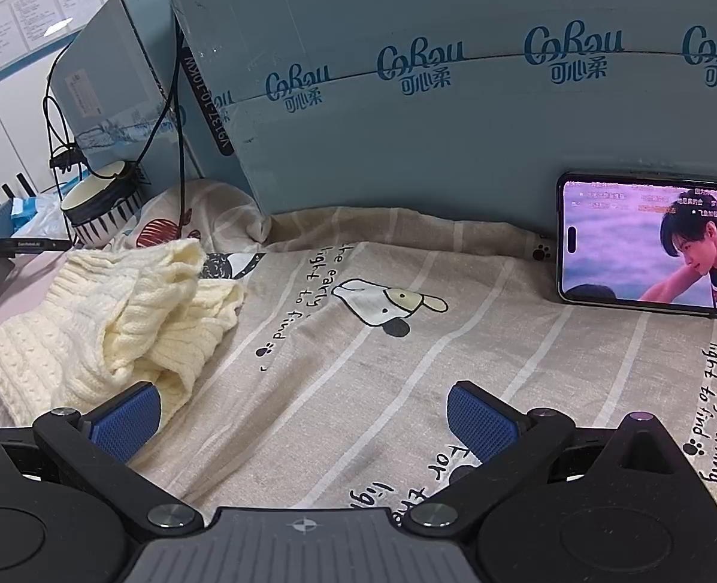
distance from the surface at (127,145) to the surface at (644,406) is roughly 57.8 centimeters
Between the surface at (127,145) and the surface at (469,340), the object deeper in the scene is the surface at (127,145).
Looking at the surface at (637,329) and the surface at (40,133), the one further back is the surface at (40,133).
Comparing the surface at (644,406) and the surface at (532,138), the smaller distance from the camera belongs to the surface at (644,406).
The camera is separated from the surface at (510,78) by 20.6 centimeters.
